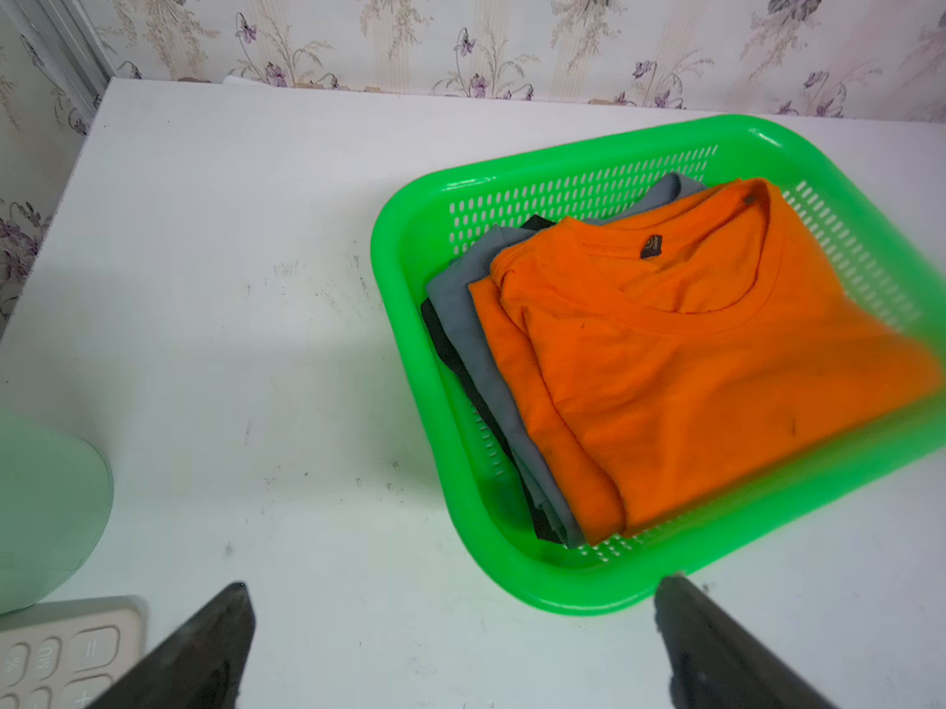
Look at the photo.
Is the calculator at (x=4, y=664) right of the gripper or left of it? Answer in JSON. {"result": "left"}
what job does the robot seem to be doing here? putting folded shirts in a basket
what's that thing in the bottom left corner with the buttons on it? a pale calculator
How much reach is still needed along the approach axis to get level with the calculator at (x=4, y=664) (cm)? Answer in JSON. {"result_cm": 6.7}
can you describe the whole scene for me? a bright green plastic basket sits on a white, slightly marked surface, holding a stack of folded clothes with an orange t-shirt on top and grey and black ones underneath. on the left there's part of a pale green rounded object and the corner of a light calculator, and floral wallpaper runs along the back. two dark gripper tips poke in at the bottom of the view.
